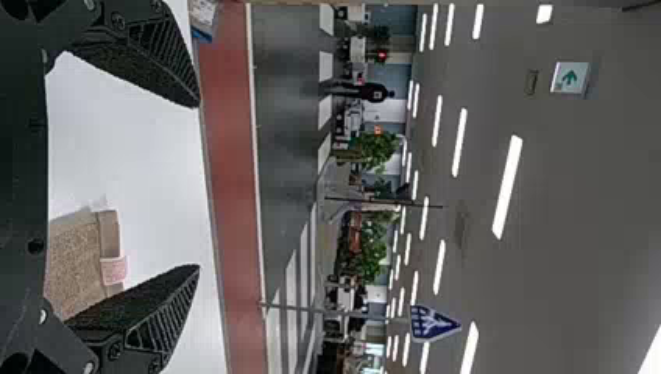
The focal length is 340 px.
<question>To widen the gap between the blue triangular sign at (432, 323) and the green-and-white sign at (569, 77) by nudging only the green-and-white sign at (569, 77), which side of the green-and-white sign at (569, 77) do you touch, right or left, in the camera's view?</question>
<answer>left</answer>
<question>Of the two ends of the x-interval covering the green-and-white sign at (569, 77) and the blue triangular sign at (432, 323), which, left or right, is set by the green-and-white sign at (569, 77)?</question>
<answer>right</answer>
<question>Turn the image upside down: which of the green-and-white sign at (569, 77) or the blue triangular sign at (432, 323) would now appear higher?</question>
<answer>the blue triangular sign</answer>
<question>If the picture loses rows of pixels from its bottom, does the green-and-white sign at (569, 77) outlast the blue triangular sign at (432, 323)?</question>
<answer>yes</answer>
